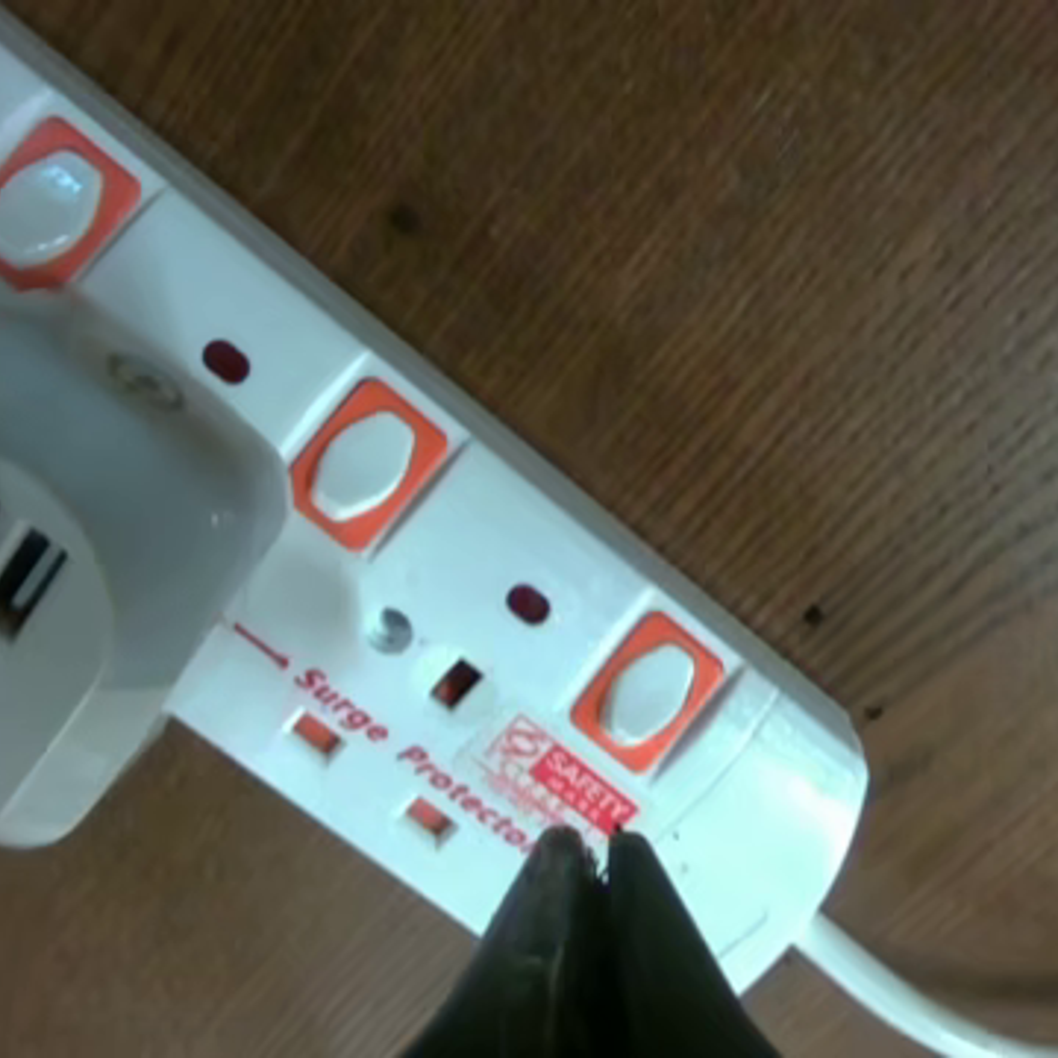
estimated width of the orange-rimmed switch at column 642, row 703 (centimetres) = 1.6
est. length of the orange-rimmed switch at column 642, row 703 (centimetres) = 2.2
